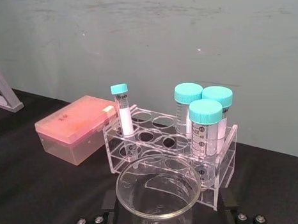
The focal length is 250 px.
| point (124, 44) vs point (206, 50) farther | point (124, 44) |
| camera depth of point (68, 36) | 0.88 m |
| depth reading for point (85, 29) | 0.82 m |
| point (15, 176) range from camera | 0.37 m |
| closer to viewer point (102, 103) vs point (214, 124) | point (214, 124) |
